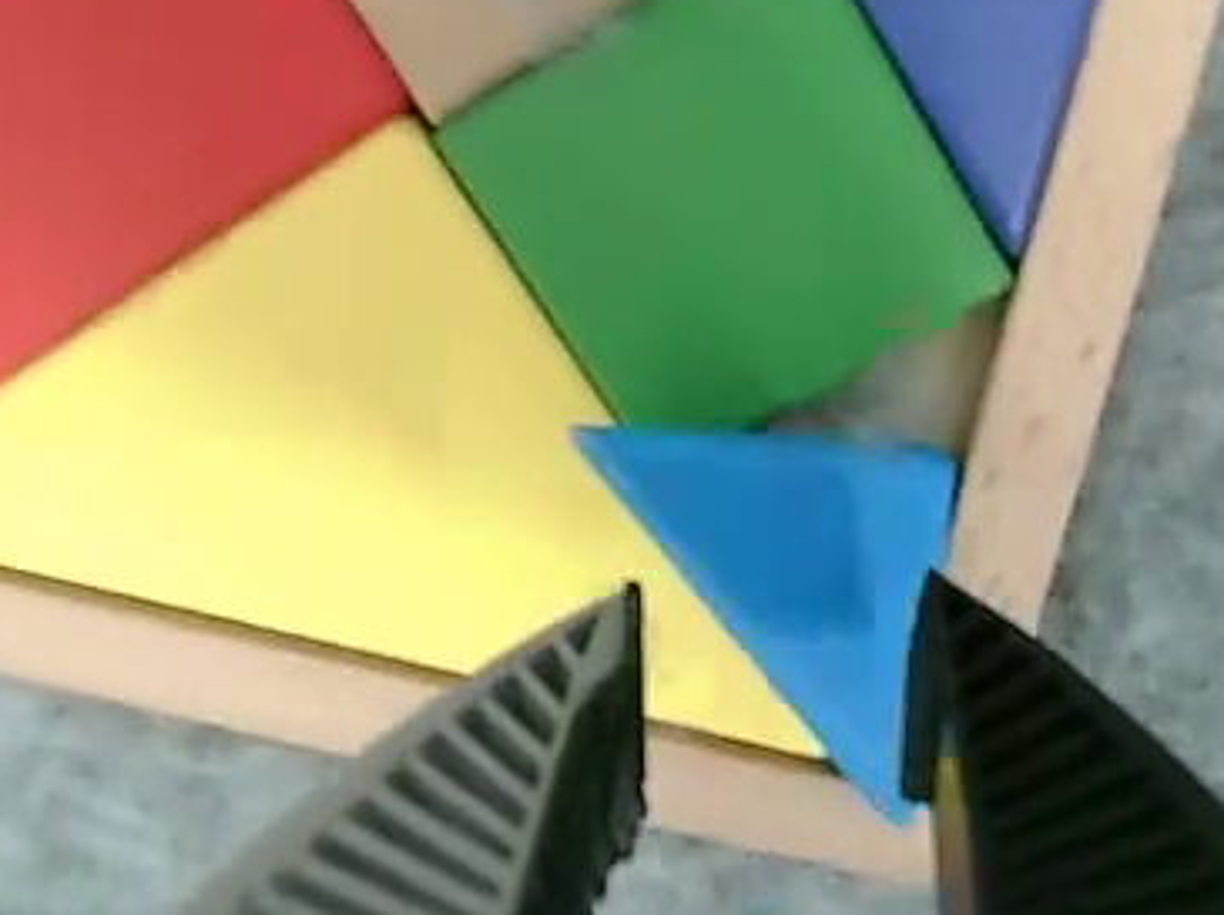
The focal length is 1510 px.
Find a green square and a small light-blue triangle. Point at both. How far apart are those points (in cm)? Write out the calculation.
Green square: pixel (722, 189), depth ≈ 12.8 cm
Small light-blue triangle: pixel (809, 541), depth ≈ 13.6 cm
Difference across the image ≈ 3.1 cm
Depth difference = 13.6 - 12.8 = 0.8 cm
Total distance = sqrt(difference across the image^2 + depth difference^2) = sqrt(3.1^2 + 0.8^2) = 3.2 cm
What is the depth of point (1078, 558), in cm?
14.4
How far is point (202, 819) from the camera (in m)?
0.159
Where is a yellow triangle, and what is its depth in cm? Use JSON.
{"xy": [310, 440], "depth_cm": 13.6}
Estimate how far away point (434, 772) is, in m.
0.098
